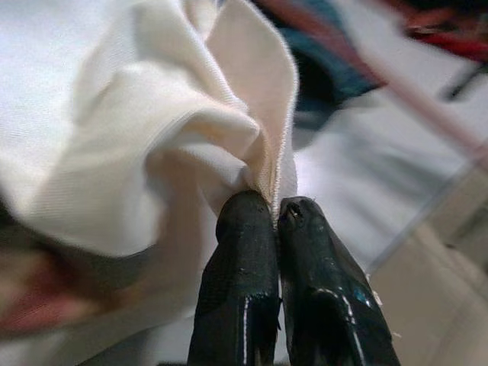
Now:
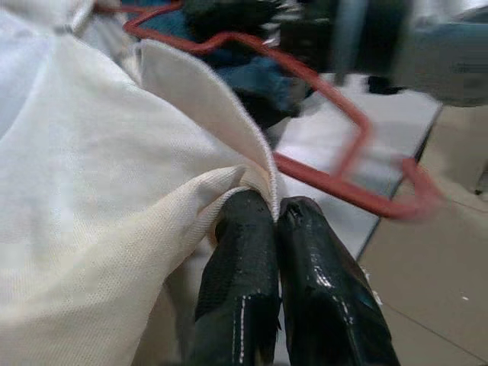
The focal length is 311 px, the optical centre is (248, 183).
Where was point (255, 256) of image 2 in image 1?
on the gripper
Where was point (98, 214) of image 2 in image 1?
[263, 114]
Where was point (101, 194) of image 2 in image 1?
[264, 96]
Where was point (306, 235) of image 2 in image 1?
on the gripper
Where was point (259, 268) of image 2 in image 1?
on the gripper
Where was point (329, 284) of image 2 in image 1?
on the gripper
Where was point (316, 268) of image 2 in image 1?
on the gripper
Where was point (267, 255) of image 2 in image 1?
on the gripper
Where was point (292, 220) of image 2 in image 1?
on the gripper
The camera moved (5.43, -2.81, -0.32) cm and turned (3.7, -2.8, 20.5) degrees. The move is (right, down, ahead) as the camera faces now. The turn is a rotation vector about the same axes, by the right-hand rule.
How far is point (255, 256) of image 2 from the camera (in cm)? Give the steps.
In image 1: it moves with the camera, so can't triangulate
Depth by eye ≈ 6.3 cm
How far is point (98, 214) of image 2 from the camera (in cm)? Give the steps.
In image 1: (263, 114)
Lens distortion: small
With the camera's turn undone = (263, 114) rotated by (-3.7, 2.8, -20.5) degrees = (256, 131)
Shift in x = 256 − 98 = 158 px
Pixels from centre = 256 − 248 = 8 px
Depth = (focal length × move right − pixels from centre × move ahead) ÷ shift = (311 × 5.43 − 8 × (-0.32)) ÷ 158 = (1688.73 − (-2.56)) ÷ 158 = 1691.29 ÷ 158 = 10.7 cm
